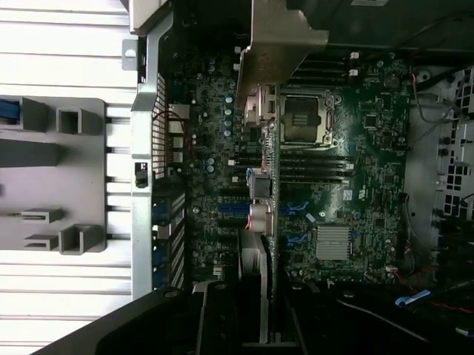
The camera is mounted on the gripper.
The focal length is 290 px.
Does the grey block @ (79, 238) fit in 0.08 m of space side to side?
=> Yes
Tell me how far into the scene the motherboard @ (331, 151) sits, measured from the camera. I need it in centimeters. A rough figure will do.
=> Roughly 38 cm from the viewpoint.
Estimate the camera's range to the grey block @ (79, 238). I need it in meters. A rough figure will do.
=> It's about 0.38 m away.
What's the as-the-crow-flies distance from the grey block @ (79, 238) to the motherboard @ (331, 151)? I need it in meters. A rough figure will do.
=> My estimate is 0.35 m.
